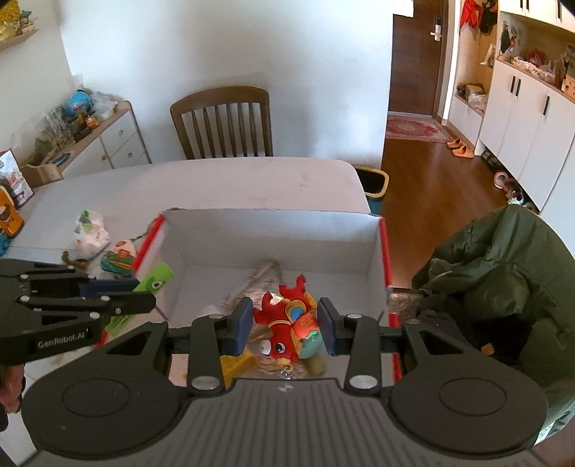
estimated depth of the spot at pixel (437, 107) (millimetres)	2372
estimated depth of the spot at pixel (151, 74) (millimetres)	1013
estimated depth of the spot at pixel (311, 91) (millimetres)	1097
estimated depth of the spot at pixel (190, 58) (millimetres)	974
